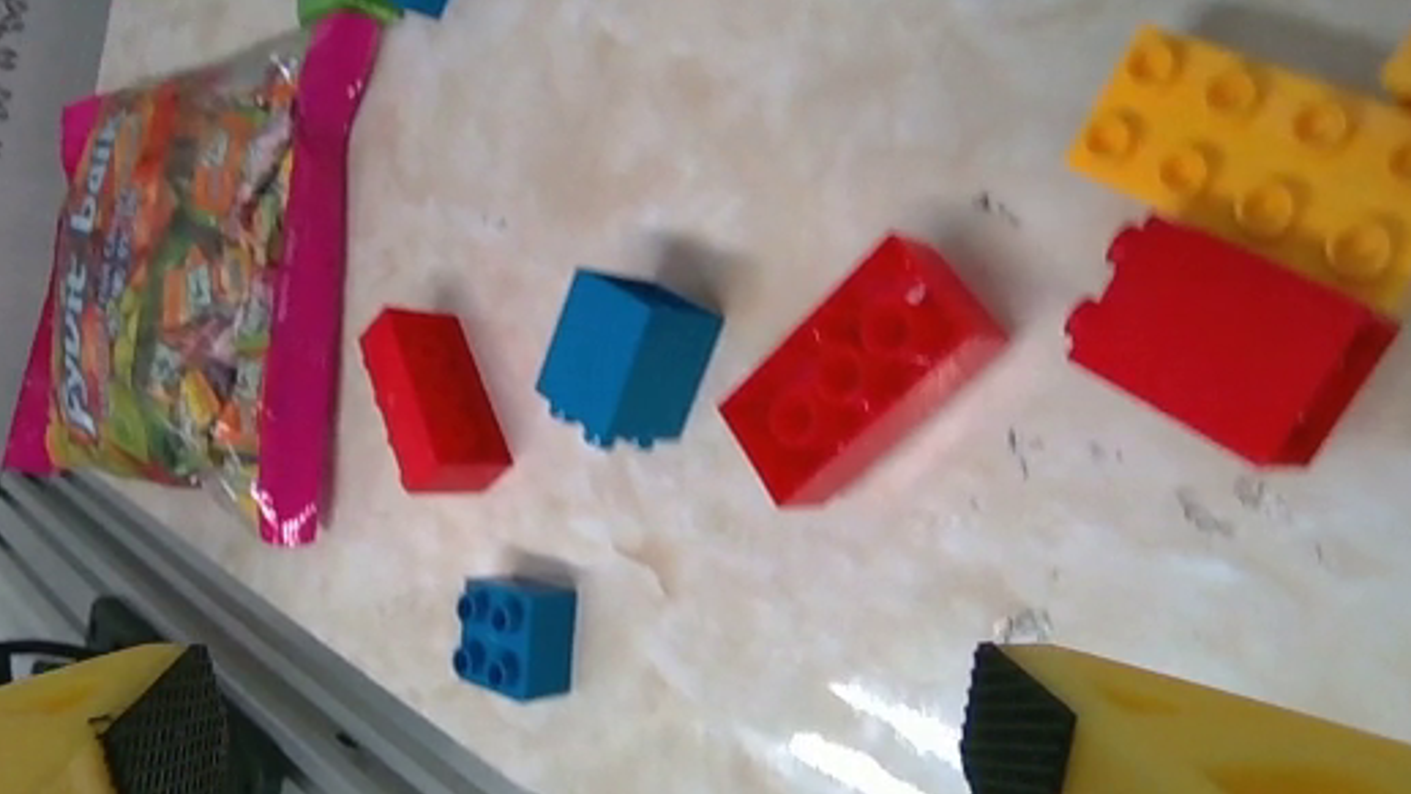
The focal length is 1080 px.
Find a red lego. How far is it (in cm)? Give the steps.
Pixel: (1226, 336)
Edges: (1179, 420), (1268, 260)
Apparent size = sqrt((1268 - 1179)^2 + (420 - 260)^2) = 183 px
Actual size ≈ 3.1 cm
Depth = focal length * actual size / apparent size = 1080 * 3.1 / 183 = 18.3 cm
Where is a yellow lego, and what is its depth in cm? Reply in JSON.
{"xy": [1259, 159], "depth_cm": 19.3}
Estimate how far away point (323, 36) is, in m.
0.438
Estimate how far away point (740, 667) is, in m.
0.285
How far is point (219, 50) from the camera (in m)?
0.561
